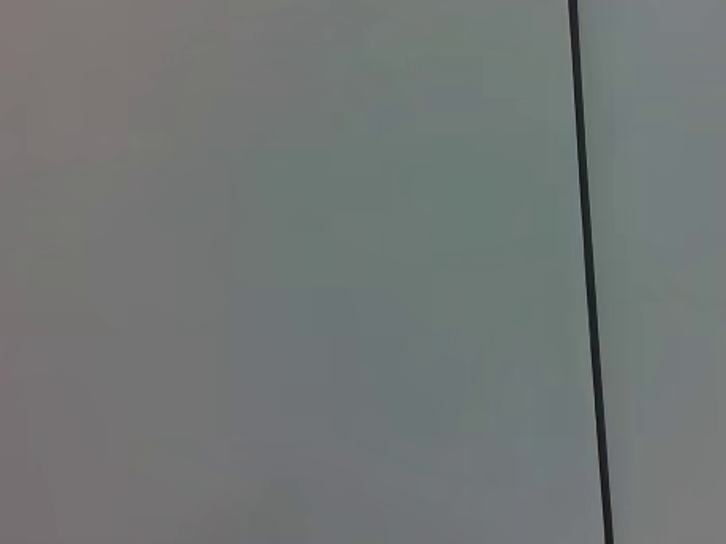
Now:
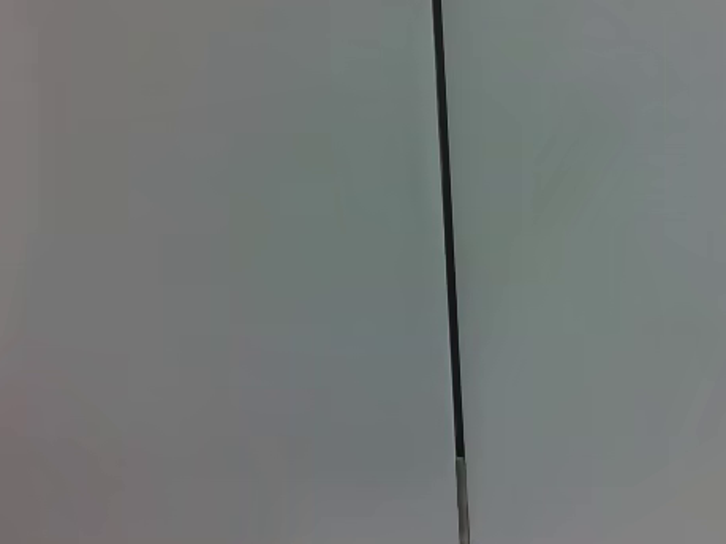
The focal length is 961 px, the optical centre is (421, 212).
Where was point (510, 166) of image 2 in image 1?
[658, 333]
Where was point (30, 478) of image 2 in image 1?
out of view
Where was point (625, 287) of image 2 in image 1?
out of view
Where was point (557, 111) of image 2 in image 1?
[702, 282]
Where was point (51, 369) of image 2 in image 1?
[234, 518]
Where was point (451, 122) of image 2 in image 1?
[600, 291]
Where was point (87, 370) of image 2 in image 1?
[266, 520]
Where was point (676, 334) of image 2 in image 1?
out of view
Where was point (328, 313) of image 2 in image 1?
[486, 471]
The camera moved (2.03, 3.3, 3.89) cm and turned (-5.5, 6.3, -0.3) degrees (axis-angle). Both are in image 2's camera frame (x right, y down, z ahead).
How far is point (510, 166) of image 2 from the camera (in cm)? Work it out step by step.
In image 1: (658, 333)
Lens distortion: small
Without the rotation = (658, 333) rotated by (5.5, -6.3, 0.3) degrees = (547, 239)
Disparity in y = 239 − 166 = 73 px
Pixels from centre = 239 − 212 = 27 px
Depth = (focal length × move down − pixels from centre × move ahead) / disparity = (961 × 3.3 − 27 × 3.89) / 73 = (3171.3 − 105.03) / 73 = 3066.27 / 73 = 42.0 cm
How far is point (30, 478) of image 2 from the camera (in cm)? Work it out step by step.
In image 1: out of view, so can't triangulate
Estimated depth ≈ 43.0 cm
